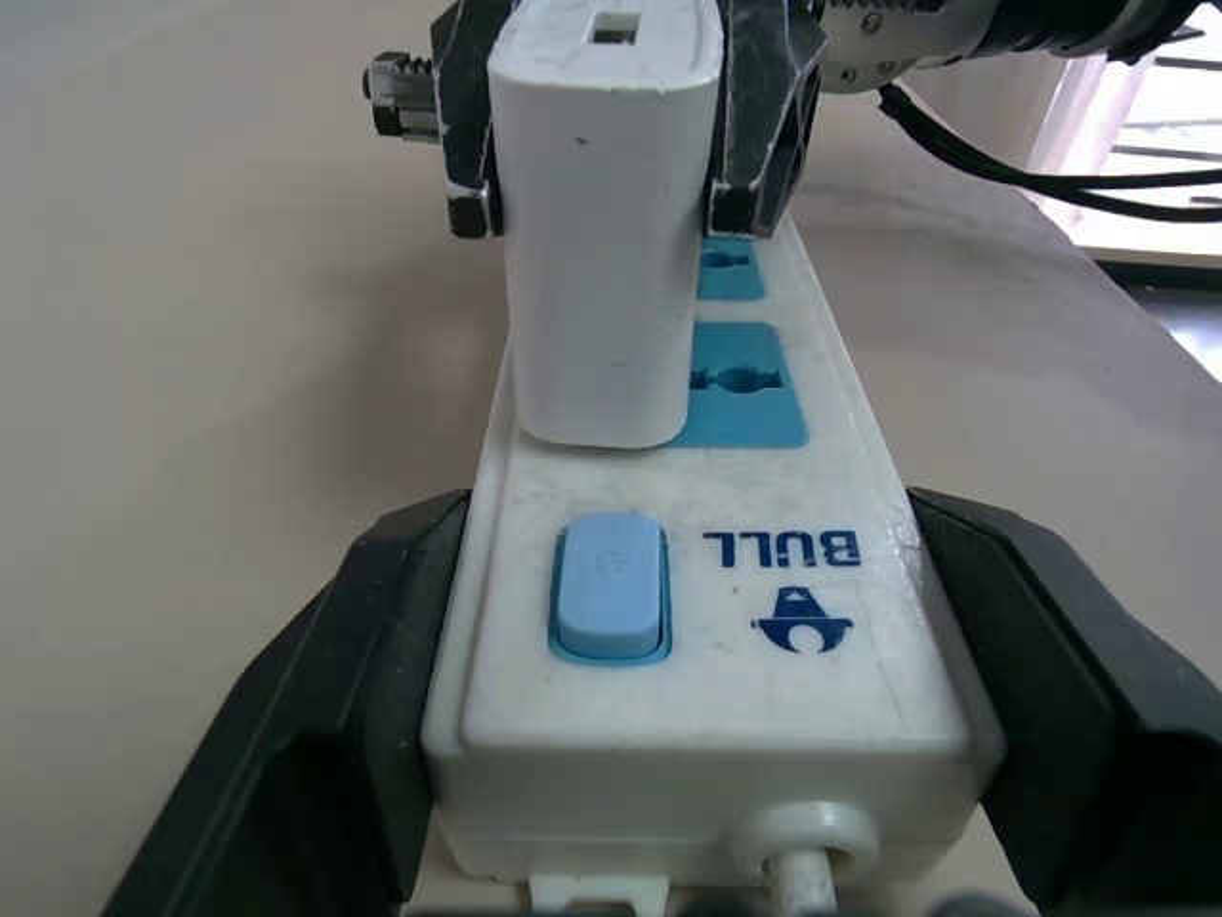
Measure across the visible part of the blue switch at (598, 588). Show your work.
True size: about 1.2 cm
Edge pixels: (554, 588), (667, 588)
Size in the image = 667 - 554 = 113 px
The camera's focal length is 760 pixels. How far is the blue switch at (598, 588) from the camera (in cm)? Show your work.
Depth = focal length * true size / size in the image = 760 * 1.2 / 113 = 8.1 cm
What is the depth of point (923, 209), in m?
0.28
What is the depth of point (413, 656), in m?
0.07
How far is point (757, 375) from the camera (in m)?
0.12
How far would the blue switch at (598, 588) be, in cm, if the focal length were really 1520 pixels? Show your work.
Depth = focal length * true size / size in the image = 1520 * 1.2 / 113 = 16.1 cm
